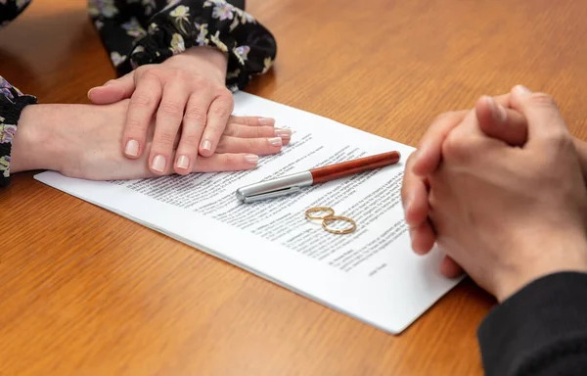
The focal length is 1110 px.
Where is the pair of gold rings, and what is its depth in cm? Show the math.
Position in the image: (331, 219)
Opposite edges: (307, 210), (354, 229)
Size in pixels = sqrt((354 - 307)**2 + (229 - 210)**2) = 51 px
True size ~ 3.4 cm
Distance from the camera = focal length * true size / size in pixels = 1110 * 3.4 / 51 = 74.0 cm
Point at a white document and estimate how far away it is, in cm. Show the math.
Position in the image: (282, 224)
Opposite edges: (38, 174), (458, 280)
Size in pixels = sqrt((458 - 38)**2 + (280 - 174)**2) = 433 px
True size ~ 28.8 cm
Distance from the camera = focal length * true size / size in pixels = 1110 * 28.8 / 433 = 73.8 cm
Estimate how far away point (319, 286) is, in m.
0.683
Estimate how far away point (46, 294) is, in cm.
69.7
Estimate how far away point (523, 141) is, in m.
0.678
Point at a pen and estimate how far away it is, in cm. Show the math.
Position in the image: (313, 176)
Opposite edges: (237, 196), (399, 155)
Size in pixels = sqrt((399 - 237)**2 + (196 - 155)**2) = 167 px
True size ~ 11.7 cm
Distance from the camera = focal length * true size / size in pixels = 1110 * 11.7 / 167 = 77.8 cm
